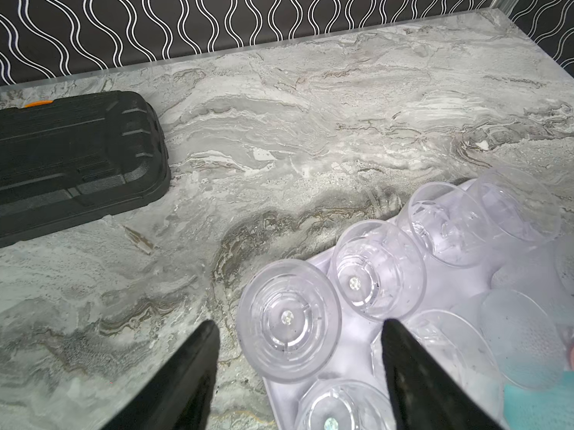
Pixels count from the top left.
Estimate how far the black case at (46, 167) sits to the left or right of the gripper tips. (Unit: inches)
Centering the tool tip on the black case at (46, 167) calls for a sideways translation of 10.7 in to the left.

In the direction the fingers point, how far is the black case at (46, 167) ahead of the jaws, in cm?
Along the tool axis, the black case at (46, 167) sits beyond the tool tip by 19.0 cm.

